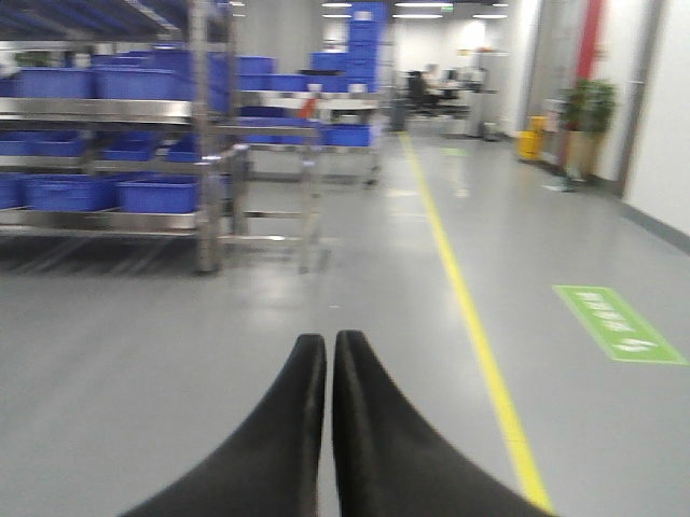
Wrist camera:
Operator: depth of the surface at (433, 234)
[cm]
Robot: That's 356.3 cm.
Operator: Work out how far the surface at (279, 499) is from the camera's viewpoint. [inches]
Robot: Close to 2.3 in.
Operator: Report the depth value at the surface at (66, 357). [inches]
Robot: 79.0 in, roughly.
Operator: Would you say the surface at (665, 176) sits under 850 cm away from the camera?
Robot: yes
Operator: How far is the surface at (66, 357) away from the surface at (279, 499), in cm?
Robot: About 223.0 cm apart.
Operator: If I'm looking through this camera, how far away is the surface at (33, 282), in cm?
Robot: I'd say 271.4 cm.
